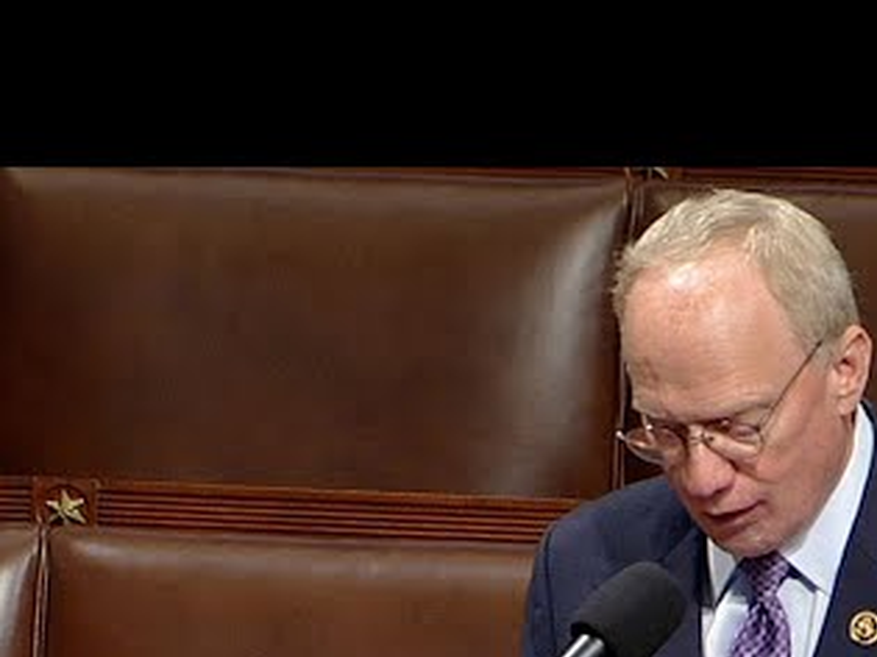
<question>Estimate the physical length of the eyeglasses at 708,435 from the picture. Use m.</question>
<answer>0.151 m</answer>
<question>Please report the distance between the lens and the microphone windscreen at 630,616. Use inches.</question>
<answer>136.3 in</answer>
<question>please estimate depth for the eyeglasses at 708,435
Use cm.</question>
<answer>372.2 cm</answer>
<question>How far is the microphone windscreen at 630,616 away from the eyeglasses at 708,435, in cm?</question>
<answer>29.3 cm</answer>
